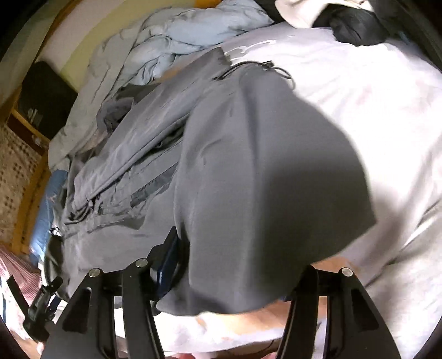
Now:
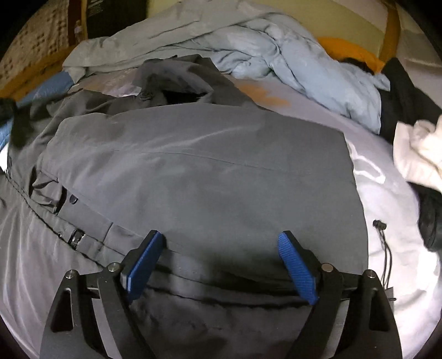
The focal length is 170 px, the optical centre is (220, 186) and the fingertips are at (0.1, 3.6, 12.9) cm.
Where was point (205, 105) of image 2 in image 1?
[134, 106]
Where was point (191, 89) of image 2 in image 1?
[127, 106]
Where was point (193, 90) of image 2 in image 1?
[128, 106]
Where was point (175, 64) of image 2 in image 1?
[109, 103]
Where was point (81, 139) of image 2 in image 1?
[90, 174]
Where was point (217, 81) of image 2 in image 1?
[138, 90]
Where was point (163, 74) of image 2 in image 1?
[108, 113]
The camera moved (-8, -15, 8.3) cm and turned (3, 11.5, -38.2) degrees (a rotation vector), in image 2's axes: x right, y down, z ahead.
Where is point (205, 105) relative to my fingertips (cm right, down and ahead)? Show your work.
Match in image 1: (134, 106)
Lens distortion: too large to triangulate
Estimated depth ~ 21.1 cm
Right of the camera ~ -2.0 cm
Down from the camera ~ -11.0 cm
Offset = (right, down, depth) - fingertips = (-2.0, -11.0, 21.1) - (0.1, 3.6, 12.9) = (-2.1, -14.6, 8.2) cm
Between the fingers? no
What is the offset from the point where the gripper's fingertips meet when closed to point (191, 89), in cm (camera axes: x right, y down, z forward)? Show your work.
Match in image 1: (127, 106)
Lens distortion: too large to triangulate
Estimated depth ~ 23.8 cm
Right of the camera ~ -4.6 cm
Down from the camera ~ -15.5 cm
Offset = (right, down, depth) - fingertips = (-4.6, -15.5, 23.8) - (0.1, 3.6, 12.9) = (-4.7, -19.1, 10.9) cm
Between the fingers? no
